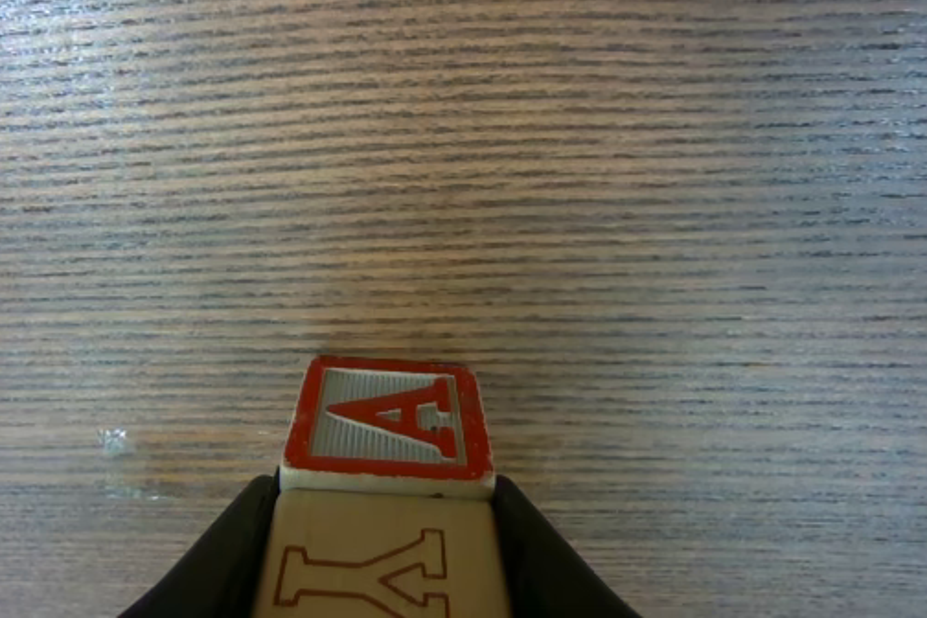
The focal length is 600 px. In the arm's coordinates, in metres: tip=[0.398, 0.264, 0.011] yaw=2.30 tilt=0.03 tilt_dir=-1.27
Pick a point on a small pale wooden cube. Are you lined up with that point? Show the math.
Small pale wooden cube: pixel (389, 563)
Spot straight below the gripper: (385, 420)
Offset right in the picture ≈ 0.001 m
Offset up in the picture ≈ 0.012 m, after correcting for the viewing angle (in raw pixels, the point is below the landing spot)
Picture right, in the arm's axes = (cos(yaw), sin(yaw)) = (cos(2.30), sin(2.30)) = (-0.666, 0.746)
Picture up, in the arm's axes = (-sin(yaw), cos(yaw)) = (-0.746, -0.666)
Move = offset right * picture right + offset up * picture up = 0.001 * (-0.666, 0.746) + 0.012 * (-0.746, -0.666) = (-0.010, -0.007) m
Target = tip + move = (0.398, 0.264) + (-0.010, -0.007) = (0.388, 0.257) m
Distance to move = sqrt((-0.010)^2 + (-0.007)^2) = 0.012 m
Lined up (within 0.02 m)? 0.012 < 0.02, so yes
